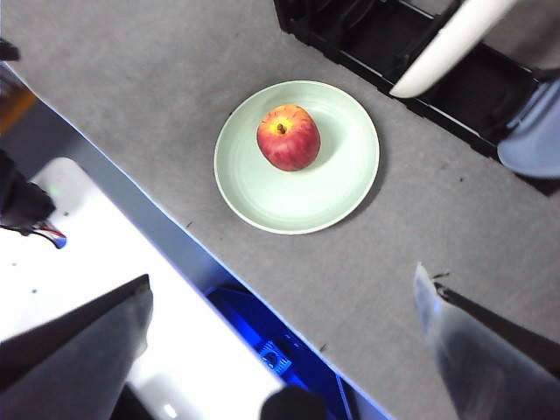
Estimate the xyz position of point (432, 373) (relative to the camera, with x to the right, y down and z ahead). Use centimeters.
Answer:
(15.0, 16.9, 40.7)

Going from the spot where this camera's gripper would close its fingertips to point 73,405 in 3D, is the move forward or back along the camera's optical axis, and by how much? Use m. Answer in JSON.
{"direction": "back", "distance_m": 0.045}

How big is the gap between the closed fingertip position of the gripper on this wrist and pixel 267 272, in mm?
335

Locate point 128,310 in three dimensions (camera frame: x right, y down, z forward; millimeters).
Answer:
(-44, 28, 110)

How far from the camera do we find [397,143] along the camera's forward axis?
48.5 centimetres

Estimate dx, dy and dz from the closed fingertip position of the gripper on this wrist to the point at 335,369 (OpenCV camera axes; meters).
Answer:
(0.052, 0.146, 0.288)

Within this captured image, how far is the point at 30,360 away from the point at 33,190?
496 mm

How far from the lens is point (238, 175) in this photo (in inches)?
19.64

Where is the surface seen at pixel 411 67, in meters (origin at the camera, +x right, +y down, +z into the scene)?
(0.114, -0.129, 0.361)

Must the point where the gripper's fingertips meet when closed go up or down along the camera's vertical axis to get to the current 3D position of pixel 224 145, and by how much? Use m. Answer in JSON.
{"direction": "up", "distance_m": 0.105}

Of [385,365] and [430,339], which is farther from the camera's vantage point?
[385,365]

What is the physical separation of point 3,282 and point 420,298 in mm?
557

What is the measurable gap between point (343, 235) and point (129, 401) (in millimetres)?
303

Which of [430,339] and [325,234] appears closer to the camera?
[430,339]

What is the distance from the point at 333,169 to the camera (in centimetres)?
48.3

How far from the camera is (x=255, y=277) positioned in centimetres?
46.5

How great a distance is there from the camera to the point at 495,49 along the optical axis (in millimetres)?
497

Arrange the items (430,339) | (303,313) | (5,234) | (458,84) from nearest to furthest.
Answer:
(430,339), (303,313), (458,84), (5,234)

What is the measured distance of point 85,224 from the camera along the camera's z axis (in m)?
0.514

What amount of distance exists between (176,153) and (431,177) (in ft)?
1.073

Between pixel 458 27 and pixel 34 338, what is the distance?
1.155 ft

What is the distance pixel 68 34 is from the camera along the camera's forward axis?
2.024 ft

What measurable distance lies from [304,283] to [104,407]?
0.360 m

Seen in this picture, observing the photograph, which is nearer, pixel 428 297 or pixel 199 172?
pixel 428 297

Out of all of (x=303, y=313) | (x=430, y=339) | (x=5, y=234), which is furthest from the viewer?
(x=5, y=234)

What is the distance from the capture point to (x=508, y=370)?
8.8 centimetres

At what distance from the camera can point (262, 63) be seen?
0.548 metres
